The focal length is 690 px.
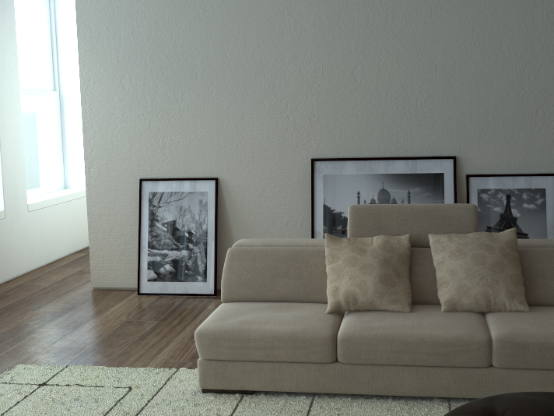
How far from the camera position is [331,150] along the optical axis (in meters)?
5.70

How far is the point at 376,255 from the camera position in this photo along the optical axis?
4.01m

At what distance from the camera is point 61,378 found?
4.14 meters

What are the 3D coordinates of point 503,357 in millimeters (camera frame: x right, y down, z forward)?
(1138, 754, 3466)

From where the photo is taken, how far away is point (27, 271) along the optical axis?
7.11 metres

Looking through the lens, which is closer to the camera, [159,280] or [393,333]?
[393,333]

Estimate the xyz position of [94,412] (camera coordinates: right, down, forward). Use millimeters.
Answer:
(-937, 1050, 3661)

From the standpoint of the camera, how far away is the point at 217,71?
5.80 meters

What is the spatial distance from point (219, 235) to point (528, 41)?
3000 mm

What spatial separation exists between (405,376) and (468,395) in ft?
1.07

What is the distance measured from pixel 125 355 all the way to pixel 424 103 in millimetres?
2967

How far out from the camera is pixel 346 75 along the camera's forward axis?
5590 mm

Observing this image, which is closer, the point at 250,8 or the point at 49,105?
the point at 250,8

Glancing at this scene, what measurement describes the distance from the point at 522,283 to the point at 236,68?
3.02 metres

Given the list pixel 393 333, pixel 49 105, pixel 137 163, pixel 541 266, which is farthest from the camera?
pixel 49 105

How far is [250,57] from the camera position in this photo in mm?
5726

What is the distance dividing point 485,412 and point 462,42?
348 centimetres

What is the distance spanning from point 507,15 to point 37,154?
5.26m

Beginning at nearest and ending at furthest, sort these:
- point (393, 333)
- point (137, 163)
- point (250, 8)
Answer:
1. point (393, 333)
2. point (250, 8)
3. point (137, 163)

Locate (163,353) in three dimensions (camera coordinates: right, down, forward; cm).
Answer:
(-73, 94, 455)

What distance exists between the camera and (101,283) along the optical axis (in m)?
6.28

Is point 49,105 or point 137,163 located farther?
point 49,105

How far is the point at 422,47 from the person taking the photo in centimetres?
544
